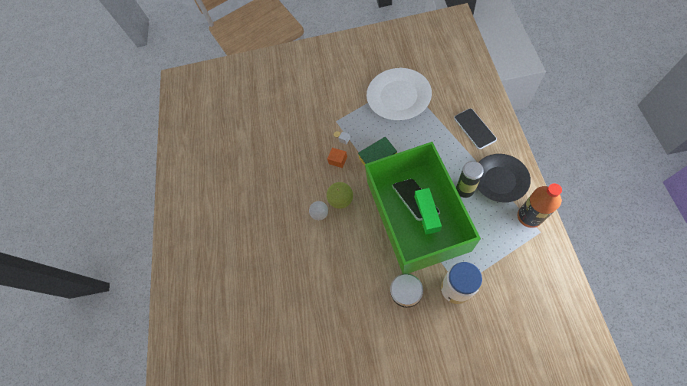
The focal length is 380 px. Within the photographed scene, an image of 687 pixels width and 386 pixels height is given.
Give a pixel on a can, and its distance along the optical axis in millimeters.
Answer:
[469, 178], 1006 millimeters

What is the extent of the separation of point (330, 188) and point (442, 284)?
1.323 ft

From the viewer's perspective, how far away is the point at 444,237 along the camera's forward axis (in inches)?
42.39

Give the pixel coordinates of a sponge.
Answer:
(376, 151)

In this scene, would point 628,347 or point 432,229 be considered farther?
point 628,347

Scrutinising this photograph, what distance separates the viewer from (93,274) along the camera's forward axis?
2195 millimetres

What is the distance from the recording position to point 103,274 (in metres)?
2.187

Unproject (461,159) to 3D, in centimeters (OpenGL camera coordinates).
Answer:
(36.1, 10.2, -117.0)

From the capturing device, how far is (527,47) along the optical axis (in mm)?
2076

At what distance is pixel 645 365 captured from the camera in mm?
1699

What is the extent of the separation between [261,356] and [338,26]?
2380 millimetres

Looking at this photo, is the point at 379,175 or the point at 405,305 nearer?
the point at 405,305

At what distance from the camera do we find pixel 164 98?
1.415 m

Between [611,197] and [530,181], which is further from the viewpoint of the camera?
[611,197]

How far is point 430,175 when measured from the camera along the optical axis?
1.159 m

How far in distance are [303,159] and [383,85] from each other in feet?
1.245

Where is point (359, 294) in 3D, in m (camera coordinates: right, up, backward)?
(0.045, -0.276, -1.045)

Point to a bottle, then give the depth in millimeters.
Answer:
(540, 205), 946 millimeters

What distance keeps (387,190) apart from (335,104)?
36.9 cm

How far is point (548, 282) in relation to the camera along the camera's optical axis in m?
1.000

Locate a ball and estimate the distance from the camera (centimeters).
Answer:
[318, 210], 110.1 centimeters
